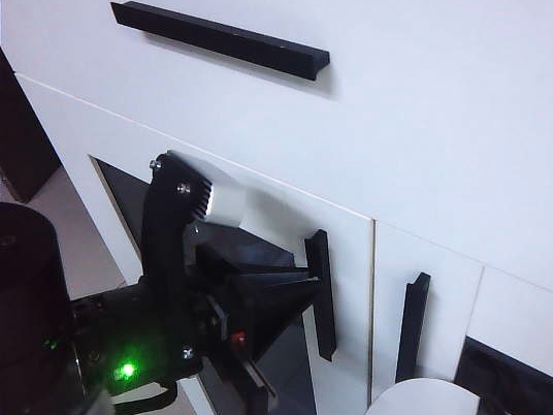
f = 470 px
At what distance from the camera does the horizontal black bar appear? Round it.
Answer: 24 centimetres
